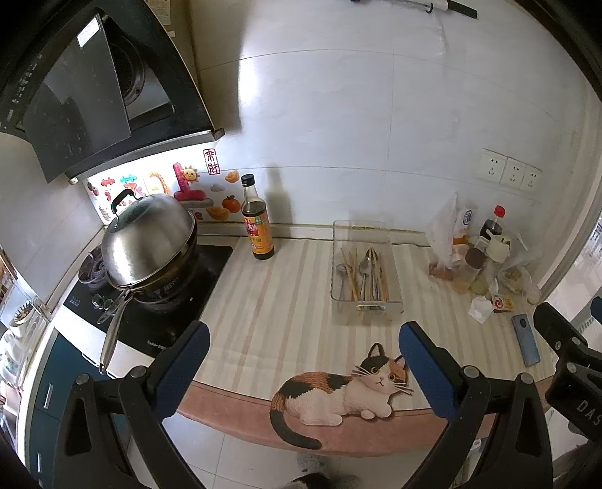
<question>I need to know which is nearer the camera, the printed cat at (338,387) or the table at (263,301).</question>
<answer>The printed cat.</answer>
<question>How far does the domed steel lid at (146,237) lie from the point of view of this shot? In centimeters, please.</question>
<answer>~43.5 centimeters.</answer>
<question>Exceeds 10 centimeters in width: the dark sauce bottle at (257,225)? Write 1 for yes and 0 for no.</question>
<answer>0</answer>
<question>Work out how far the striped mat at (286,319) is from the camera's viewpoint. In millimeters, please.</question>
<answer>~512 millimeters.</answer>
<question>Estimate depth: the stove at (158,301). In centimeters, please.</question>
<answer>~49.0 centimeters.</answer>
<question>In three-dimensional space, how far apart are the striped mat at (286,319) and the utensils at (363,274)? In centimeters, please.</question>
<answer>~23.3 centimeters.</answer>
